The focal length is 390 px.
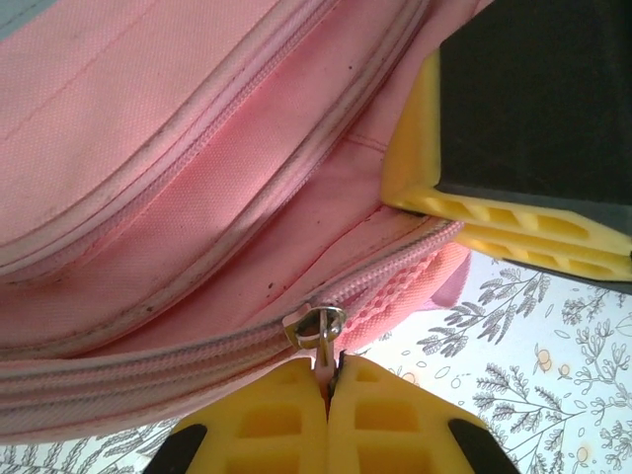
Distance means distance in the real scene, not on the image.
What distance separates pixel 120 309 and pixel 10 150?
49mm

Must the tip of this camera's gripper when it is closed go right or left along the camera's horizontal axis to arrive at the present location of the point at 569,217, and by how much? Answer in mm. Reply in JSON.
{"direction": "right", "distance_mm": 41}

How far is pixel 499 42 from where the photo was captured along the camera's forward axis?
0.079 m

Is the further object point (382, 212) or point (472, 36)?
point (382, 212)

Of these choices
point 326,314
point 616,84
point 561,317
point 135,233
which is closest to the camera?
point 616,84

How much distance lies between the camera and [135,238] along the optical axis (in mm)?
106

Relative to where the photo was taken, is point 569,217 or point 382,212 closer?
point 569,217

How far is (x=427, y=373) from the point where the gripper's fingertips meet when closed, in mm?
141

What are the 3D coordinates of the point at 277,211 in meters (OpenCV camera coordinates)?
(-0.013, -0.008, 0.120)

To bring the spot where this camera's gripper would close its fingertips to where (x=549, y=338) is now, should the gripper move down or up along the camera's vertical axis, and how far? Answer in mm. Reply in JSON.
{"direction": "down", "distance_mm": 31}

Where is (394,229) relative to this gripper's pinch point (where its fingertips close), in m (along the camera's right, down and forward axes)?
(0.019, -0.037, 0.013)

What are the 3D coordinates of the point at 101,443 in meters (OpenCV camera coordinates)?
(-0.092, 0.087, 0.160)

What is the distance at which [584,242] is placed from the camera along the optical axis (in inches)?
2.88

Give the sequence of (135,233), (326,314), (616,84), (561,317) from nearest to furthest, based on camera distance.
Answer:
(616,84), (326,314), (135,233), (561,317)

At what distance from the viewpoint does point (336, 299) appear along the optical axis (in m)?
0.087

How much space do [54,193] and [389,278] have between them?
8.7 centimetres

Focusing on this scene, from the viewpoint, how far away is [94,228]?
0.330 ft

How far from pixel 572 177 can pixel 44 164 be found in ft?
0.383

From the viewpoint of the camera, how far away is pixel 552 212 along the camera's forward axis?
6.6 centimetres

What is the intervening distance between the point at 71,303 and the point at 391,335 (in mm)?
156

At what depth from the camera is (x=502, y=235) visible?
0.096 meters

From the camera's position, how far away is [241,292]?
0.342 feet

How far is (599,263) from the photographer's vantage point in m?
0.082

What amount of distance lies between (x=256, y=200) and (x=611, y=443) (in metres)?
0.295

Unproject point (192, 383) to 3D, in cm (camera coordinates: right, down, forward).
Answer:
(-2.9, 3.4, 8.8)

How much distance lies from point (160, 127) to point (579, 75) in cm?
9.7

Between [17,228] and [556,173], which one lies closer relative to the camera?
[556,173]
